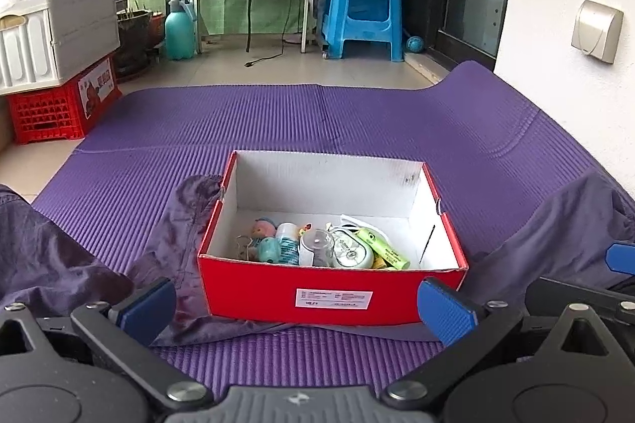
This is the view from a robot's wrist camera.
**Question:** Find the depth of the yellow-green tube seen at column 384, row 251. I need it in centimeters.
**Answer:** around 44.9 centimeters

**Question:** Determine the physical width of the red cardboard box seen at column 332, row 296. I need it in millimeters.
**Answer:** around 279 millimeters

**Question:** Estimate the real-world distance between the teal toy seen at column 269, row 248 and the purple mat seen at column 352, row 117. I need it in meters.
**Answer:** around 0.593 meters

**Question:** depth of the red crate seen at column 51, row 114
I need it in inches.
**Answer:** around 31.8 inches

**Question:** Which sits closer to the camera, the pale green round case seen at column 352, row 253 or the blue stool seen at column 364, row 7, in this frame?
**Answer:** the pale green round case

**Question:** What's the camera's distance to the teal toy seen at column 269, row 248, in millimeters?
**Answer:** around 457 millimeters

